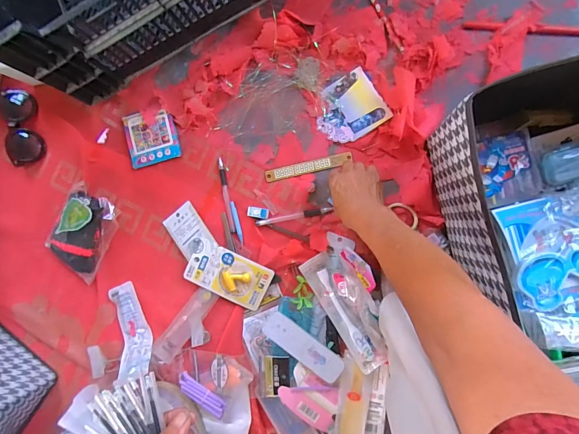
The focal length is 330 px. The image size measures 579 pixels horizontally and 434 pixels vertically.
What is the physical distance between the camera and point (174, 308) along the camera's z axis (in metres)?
0.597

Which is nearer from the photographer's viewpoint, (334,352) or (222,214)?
(334,352)

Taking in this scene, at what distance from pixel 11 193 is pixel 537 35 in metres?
0.960

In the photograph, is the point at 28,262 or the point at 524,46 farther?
the point at 28,262

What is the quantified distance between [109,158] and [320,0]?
1.499ft

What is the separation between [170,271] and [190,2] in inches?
17.02

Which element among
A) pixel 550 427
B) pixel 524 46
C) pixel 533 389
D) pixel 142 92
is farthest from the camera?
pixel 142 92

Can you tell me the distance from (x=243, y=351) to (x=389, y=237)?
348 millimetres

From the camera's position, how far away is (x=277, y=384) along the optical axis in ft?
1.751

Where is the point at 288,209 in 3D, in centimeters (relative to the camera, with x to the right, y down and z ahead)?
(-0.2, -1.2, 56.8)

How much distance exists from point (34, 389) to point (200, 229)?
1.312ft

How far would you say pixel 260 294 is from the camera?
565 mm

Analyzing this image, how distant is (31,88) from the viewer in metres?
0.654

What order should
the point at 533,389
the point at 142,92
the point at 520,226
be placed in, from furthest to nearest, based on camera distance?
the point at 142,92, the point at 520,226, the point at 533,389

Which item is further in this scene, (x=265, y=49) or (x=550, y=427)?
(x=265, y=49)

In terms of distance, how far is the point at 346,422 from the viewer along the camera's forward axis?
0.524 metres

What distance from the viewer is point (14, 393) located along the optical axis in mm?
546

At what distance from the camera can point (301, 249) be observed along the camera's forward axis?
55.5 centimetres

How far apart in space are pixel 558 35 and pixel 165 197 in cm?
68.7

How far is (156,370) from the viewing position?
580mm

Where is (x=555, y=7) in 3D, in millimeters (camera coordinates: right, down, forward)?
(409, -323, 510)

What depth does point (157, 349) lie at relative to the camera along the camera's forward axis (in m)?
0.575

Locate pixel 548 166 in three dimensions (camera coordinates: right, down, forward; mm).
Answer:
(367, -71, 469)
